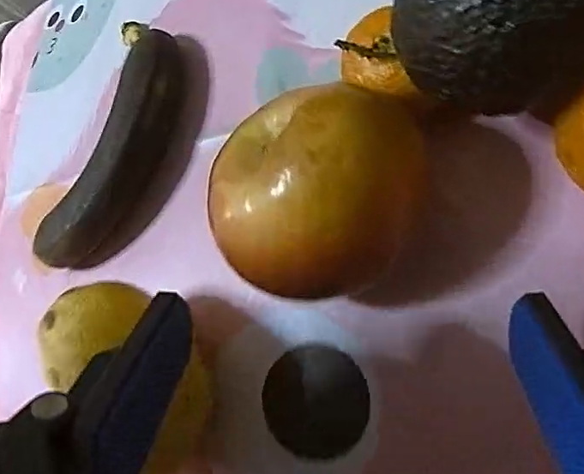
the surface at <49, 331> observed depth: 166 millimetres
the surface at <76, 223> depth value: 224 millimetres
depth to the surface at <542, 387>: 94 millimetres
